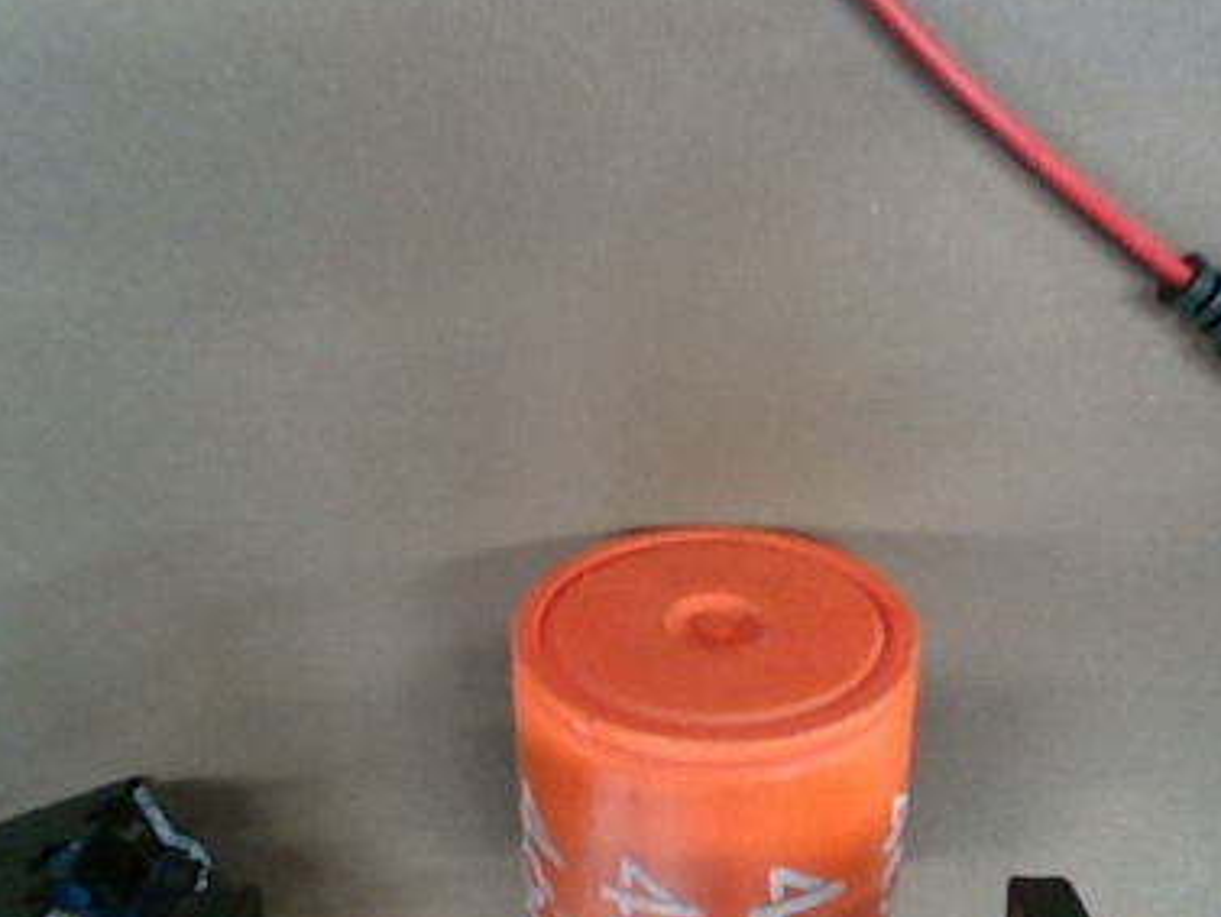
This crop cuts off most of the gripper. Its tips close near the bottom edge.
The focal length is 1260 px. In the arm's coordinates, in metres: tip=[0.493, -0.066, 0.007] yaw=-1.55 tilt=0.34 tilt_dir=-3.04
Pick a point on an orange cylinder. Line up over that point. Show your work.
Orange cylinder: pixel (714, 912)
Where the gripper would land: (644, 910)
Gap right in the picture ≈ 0.010 m
Gap up in the picture ≈ 0.025 m
Picture right, in the arm's axes = (cos(yaw), sin(yaw)) = (cos(-1.55), sin(-1.55)) = (0.021, -1.000)
Picture up, in the arm's axes = (-sin(yaw), cos(yaw)) = (1.000, 0.021)
Move = gap right × picture right + gap up × picture up = 0.010 × (0.021, -1.000) + 0.025 × (1.000, 0.021) = (0.025, -0.009) m
Target = tip + move = (0.493, -0.066) + (0.025, -0.009) = (0.518, -0.075) m
Length of the move = √(0.025² + (-0.009)²) = 0.027 m
Already lined up (within 0.02 m)? 0.027 ≥ 0.02, so no
